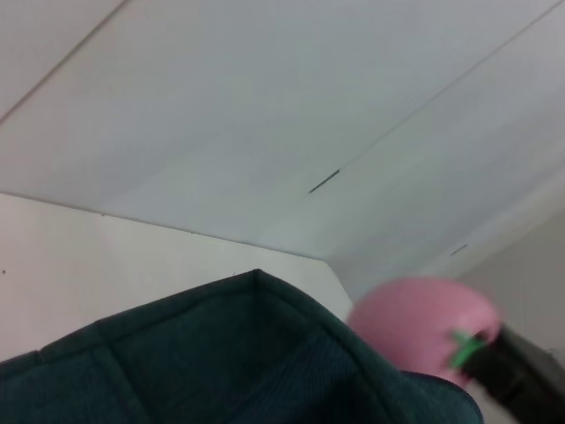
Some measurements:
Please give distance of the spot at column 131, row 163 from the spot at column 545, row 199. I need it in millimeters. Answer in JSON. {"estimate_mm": 950}
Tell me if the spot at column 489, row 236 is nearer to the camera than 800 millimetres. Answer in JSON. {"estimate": false}
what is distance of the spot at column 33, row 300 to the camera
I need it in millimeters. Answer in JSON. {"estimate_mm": 406}
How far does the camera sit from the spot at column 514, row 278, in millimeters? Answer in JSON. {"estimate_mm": 1412}
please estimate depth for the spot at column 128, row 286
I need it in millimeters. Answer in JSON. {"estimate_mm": 500}
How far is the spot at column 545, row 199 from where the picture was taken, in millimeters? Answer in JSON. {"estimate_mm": 1207}
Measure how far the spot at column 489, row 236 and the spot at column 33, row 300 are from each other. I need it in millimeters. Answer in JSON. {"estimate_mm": 1020}
